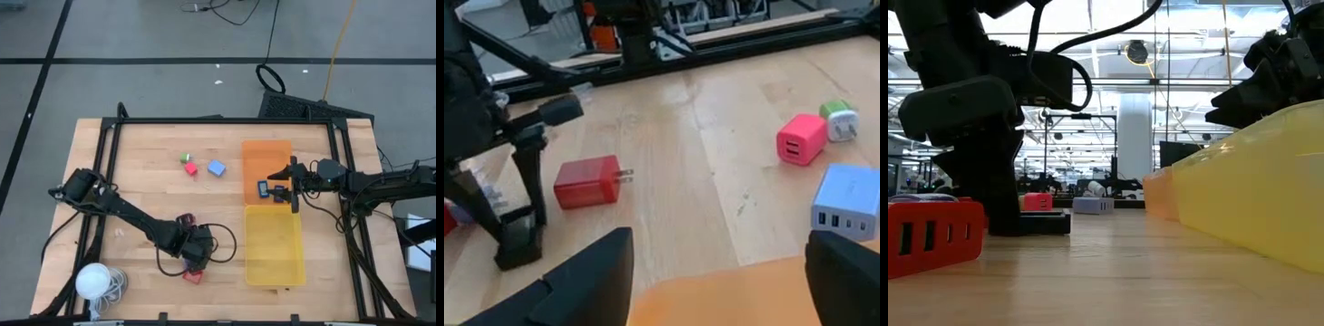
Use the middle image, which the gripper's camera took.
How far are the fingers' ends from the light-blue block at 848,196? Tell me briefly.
Around 22 centimeters, I'd say.
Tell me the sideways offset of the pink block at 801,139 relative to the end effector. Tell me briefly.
Estimate: 10 centimeters to the right.
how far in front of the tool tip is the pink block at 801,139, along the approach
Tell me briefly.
Still 26 centimeters.
